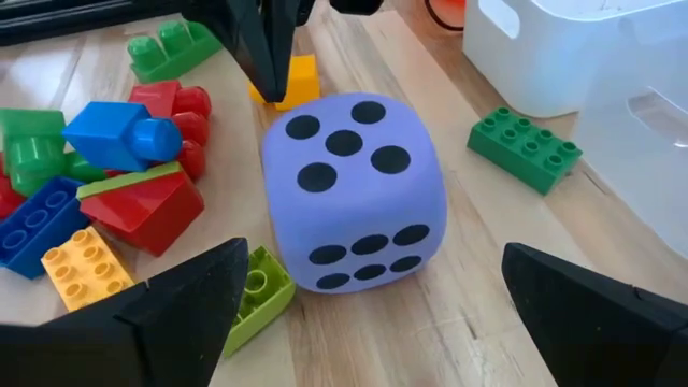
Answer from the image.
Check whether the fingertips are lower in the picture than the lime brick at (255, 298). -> No.
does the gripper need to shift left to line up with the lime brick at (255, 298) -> Yes.
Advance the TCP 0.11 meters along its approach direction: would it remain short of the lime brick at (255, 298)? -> No.
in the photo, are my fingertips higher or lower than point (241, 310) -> Higher.
